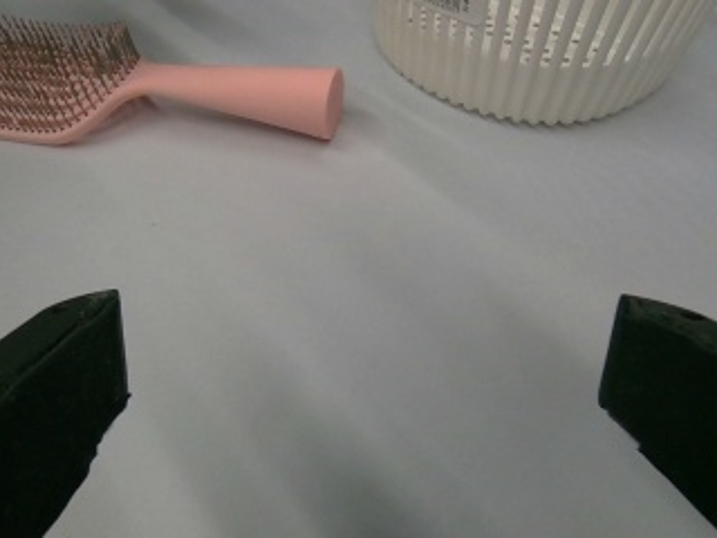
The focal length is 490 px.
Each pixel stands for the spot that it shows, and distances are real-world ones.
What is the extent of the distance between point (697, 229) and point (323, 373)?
14.8cm

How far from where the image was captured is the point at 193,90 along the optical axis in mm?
218

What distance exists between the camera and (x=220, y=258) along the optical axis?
0.618 ft

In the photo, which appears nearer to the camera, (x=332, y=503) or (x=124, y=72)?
(x=332, y=503)

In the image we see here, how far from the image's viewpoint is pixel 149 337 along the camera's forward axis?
0.169 m

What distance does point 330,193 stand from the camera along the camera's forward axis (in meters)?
0.206

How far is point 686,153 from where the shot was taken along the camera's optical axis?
214mm

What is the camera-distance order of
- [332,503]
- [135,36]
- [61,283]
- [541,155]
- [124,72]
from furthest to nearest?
[135,36] > [124,72] > [541,155] > [61,283] > [332,503]

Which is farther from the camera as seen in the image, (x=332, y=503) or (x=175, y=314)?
(x=175, y=314)

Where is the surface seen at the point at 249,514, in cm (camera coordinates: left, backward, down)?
(3.1, -13.6, 7.0)

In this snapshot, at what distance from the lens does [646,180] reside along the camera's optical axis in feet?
0.676

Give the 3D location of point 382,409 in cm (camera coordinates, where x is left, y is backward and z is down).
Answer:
(-0.7, -15.3, 4.4)

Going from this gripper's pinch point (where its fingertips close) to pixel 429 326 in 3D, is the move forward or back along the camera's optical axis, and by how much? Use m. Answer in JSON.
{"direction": "forward", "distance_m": 0.057}

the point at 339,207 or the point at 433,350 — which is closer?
the point at 433,350

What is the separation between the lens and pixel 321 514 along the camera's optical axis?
136mm

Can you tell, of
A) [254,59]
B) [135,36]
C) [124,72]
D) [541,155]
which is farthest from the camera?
[135,36]

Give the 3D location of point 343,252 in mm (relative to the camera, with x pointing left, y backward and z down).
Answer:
(6, -189, -6)

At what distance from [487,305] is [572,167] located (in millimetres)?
80

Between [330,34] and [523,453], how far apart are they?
0.239m

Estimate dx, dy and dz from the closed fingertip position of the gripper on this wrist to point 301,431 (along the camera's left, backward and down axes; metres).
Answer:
(0.016, -0.037, 0.044)

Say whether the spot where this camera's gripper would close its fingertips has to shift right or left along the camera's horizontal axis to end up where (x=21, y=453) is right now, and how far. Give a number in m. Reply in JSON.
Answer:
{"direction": "left", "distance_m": 0.039}

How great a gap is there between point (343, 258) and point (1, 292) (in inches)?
5.44

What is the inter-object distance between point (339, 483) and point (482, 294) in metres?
0.080

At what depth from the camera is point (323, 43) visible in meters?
0.274

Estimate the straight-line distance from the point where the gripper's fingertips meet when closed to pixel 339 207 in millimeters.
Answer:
95

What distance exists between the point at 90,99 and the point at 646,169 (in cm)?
25.7

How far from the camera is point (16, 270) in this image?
0.188 metres
